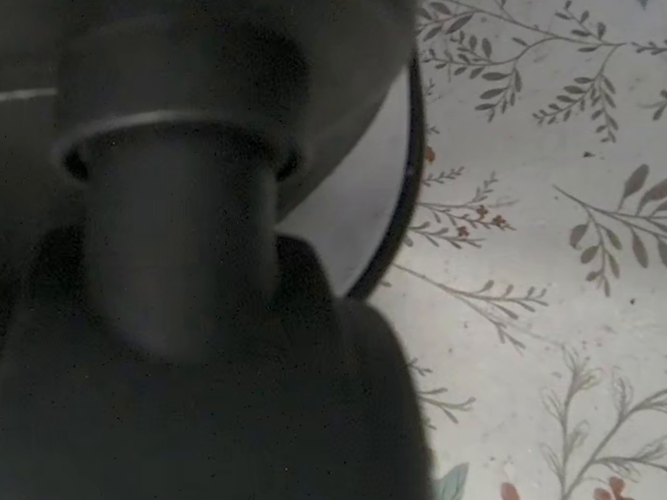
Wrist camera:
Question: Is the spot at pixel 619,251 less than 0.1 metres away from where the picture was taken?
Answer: No.

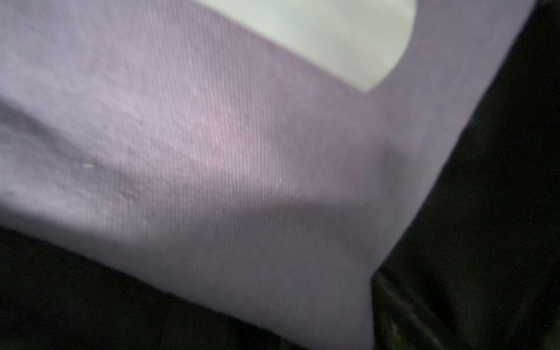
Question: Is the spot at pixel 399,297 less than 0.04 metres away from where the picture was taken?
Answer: No.

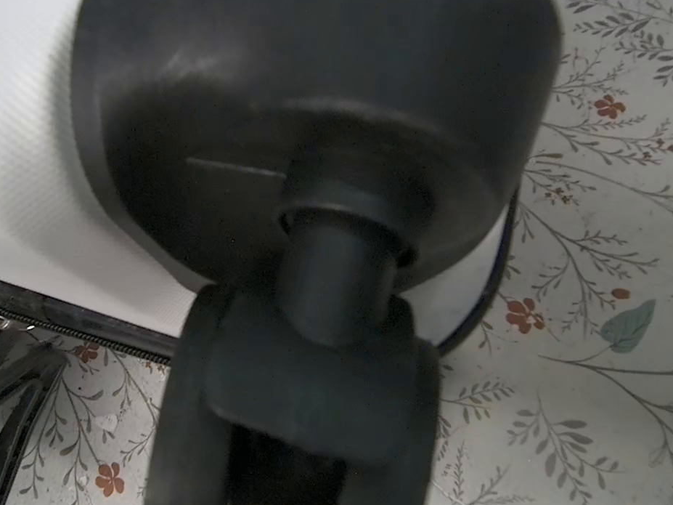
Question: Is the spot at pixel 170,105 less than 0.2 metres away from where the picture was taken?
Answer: Yes.

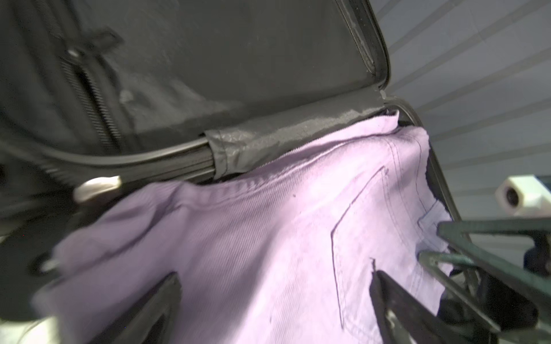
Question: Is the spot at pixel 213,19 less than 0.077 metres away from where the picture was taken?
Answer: No.

